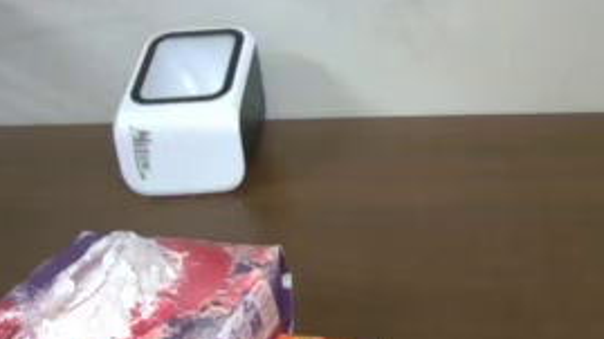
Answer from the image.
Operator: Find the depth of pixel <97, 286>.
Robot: 0.342 m.
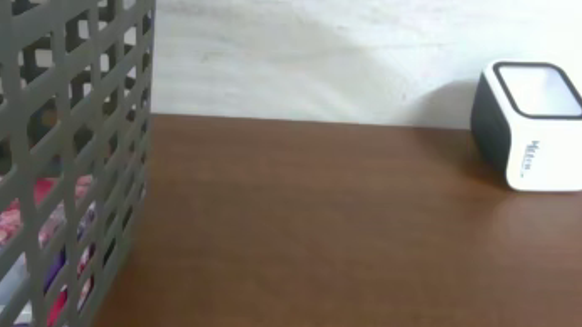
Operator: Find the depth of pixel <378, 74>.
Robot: 0.619 m.
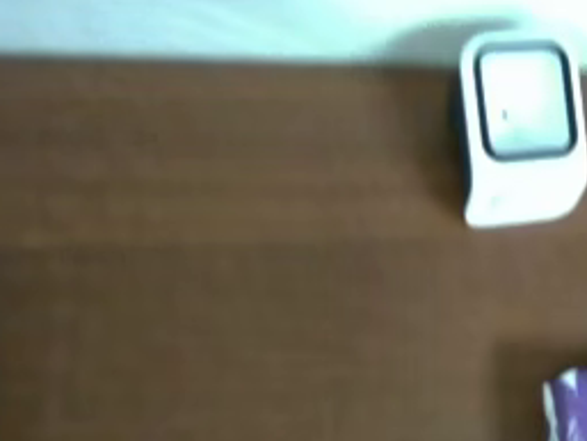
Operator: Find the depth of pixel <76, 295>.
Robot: 0.538 m.
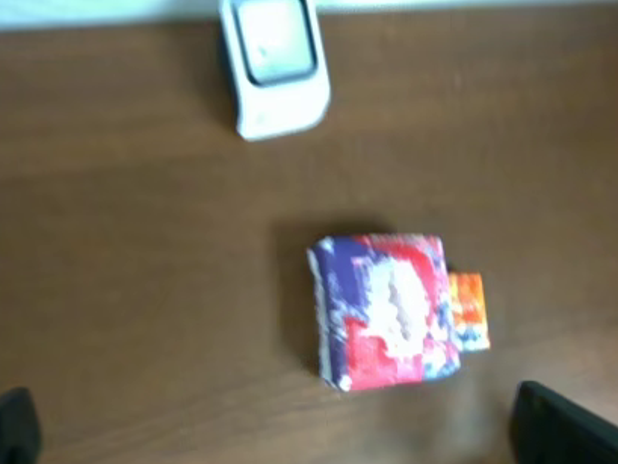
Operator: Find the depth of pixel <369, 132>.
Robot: 0.547 m.
